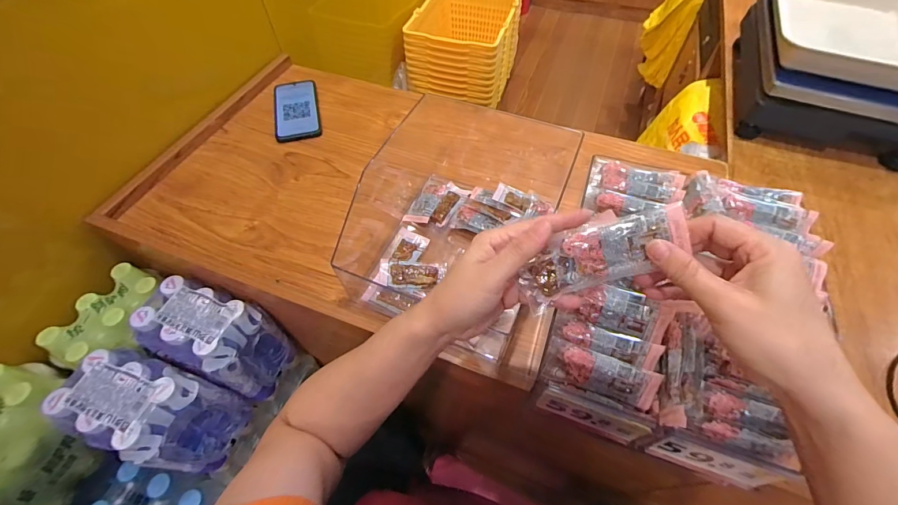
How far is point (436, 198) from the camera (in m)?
0.562
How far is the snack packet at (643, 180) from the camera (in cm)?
39.4
